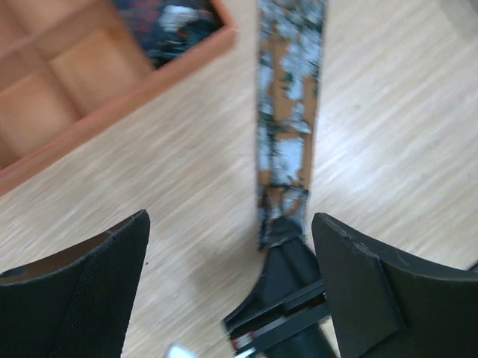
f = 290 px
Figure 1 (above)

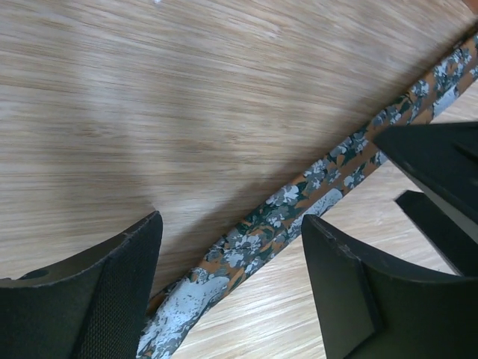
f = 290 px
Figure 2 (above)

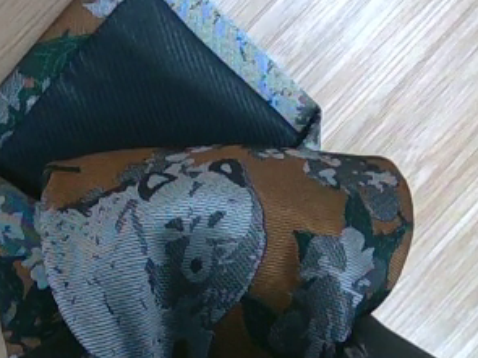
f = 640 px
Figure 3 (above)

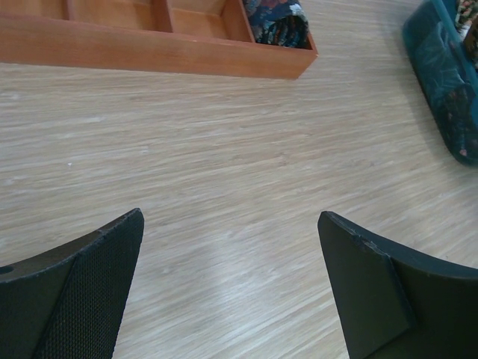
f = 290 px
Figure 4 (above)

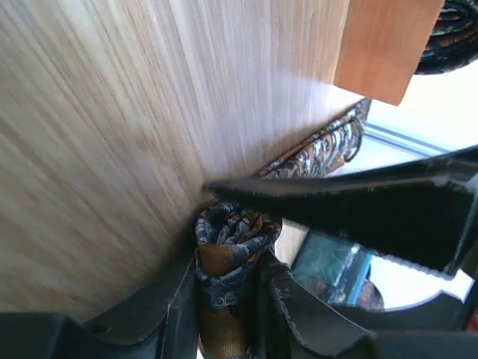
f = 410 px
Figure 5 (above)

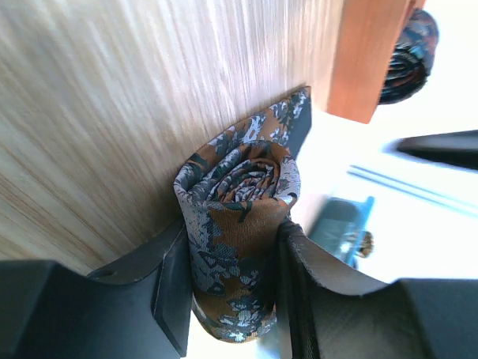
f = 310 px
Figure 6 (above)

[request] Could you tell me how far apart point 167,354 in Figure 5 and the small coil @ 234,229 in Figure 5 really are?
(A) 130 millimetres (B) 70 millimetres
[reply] B
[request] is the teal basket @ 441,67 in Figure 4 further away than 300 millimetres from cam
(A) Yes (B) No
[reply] A
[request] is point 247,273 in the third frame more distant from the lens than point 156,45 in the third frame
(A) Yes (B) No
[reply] B
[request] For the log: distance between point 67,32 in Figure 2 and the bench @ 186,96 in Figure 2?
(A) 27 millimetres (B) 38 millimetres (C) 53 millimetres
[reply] C
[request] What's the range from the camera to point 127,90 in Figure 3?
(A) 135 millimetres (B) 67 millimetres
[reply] A
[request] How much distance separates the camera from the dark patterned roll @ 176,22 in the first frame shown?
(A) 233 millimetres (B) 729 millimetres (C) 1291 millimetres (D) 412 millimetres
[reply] A
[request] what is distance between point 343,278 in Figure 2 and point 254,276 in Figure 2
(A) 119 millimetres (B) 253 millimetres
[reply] A
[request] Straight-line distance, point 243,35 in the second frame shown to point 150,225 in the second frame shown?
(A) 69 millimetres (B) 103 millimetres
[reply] B
